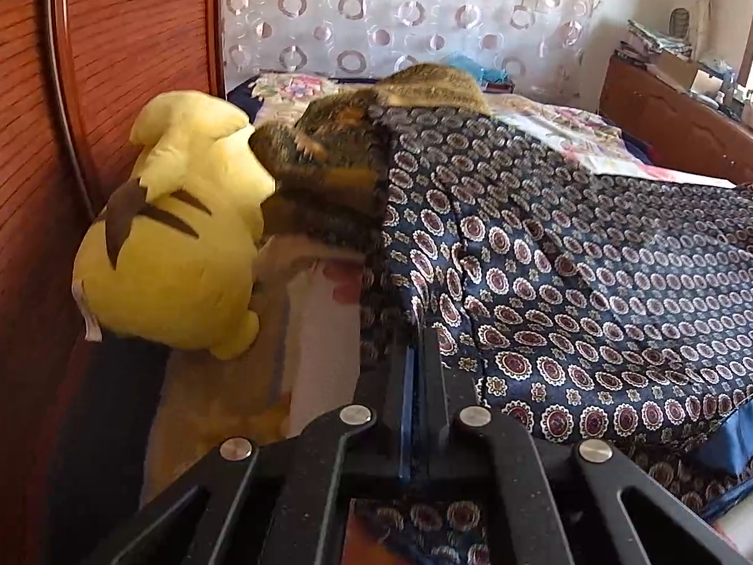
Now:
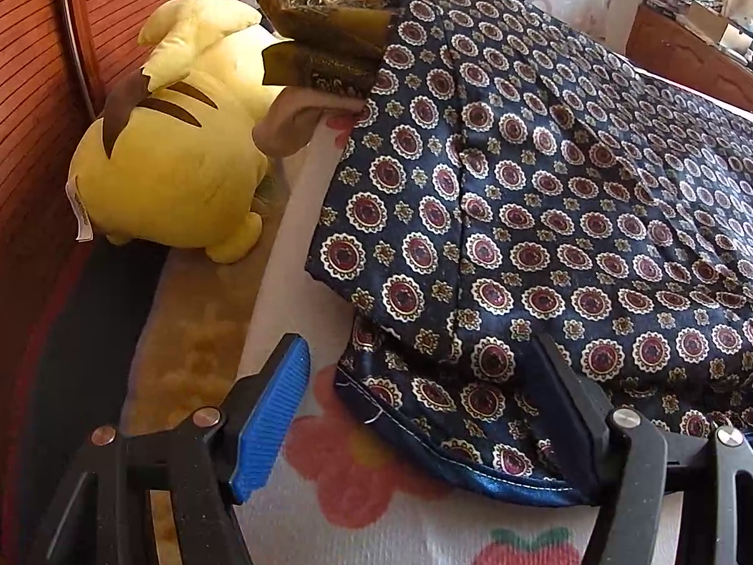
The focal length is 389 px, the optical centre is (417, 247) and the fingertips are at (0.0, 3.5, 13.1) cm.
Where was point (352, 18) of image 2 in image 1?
[341, 179]
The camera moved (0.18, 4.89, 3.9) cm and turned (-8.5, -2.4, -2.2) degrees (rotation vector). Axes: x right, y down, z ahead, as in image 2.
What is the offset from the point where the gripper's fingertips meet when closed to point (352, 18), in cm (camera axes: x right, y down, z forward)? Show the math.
Same point in image 1: (341, 179)
Lens distortion: too large to triangulate
Depth ≈ 17.9 cm
Right of the camera ≈ -3.4 cm
Down from the camera ≈ -12.2 cm
Offset = (right, down, depth) - fingertips = (-3.4, -12.2, 17.9) - (0.0, 3.5, 13.1) = (-3.4, -15.7, 4.8) cm
Between the fingers? no
